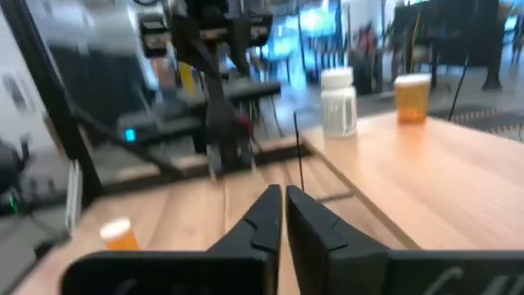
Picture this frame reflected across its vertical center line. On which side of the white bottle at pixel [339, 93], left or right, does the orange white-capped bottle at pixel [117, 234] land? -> right
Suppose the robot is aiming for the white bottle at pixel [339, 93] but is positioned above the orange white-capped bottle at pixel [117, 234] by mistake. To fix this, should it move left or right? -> right
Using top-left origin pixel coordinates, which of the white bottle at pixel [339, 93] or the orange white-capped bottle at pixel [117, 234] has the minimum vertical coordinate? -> the white bottle
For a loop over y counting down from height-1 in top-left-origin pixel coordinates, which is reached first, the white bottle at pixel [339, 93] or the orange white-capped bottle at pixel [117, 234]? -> the orange white-capped bottle
